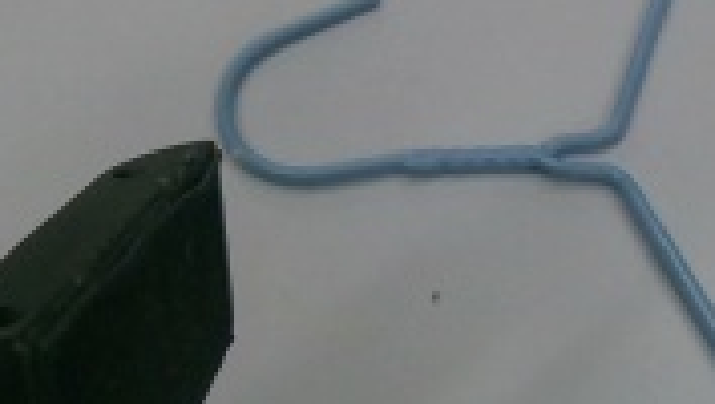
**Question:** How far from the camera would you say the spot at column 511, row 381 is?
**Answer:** 18.6 centimetres

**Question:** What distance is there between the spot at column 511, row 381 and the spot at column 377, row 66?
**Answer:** 8.8 centimetres

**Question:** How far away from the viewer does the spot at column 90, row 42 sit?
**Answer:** 23.9 centimetres

